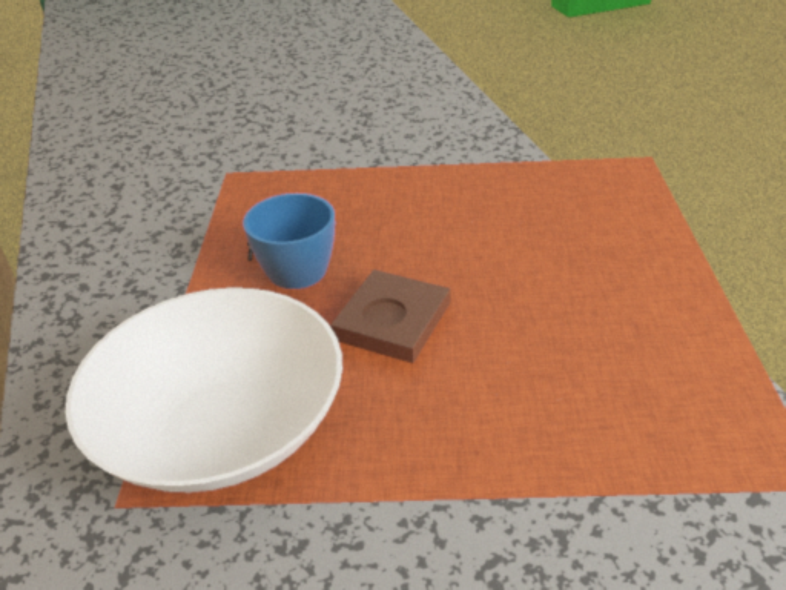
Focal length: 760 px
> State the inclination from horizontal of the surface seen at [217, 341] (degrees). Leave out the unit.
46
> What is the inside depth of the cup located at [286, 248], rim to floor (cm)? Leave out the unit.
5
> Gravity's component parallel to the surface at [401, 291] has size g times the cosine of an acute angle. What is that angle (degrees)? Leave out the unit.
89
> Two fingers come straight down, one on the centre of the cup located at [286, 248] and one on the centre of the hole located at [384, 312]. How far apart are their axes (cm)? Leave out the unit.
11
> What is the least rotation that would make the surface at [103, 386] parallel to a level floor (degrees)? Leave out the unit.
58
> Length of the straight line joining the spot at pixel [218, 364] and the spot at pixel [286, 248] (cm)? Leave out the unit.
10
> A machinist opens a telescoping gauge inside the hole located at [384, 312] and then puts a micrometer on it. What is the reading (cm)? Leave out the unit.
3
